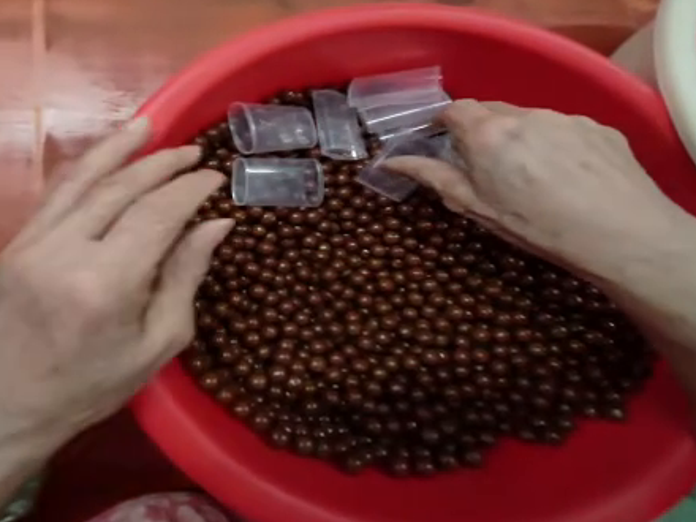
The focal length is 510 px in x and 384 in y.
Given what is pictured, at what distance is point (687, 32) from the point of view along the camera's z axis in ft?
0.951

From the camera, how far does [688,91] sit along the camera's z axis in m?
0.288

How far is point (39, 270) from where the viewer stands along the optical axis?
0.146 meters

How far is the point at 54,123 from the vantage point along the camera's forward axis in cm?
28.6

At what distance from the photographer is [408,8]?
23.9 cm

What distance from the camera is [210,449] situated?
22.5cm

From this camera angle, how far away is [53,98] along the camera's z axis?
28.4 cm
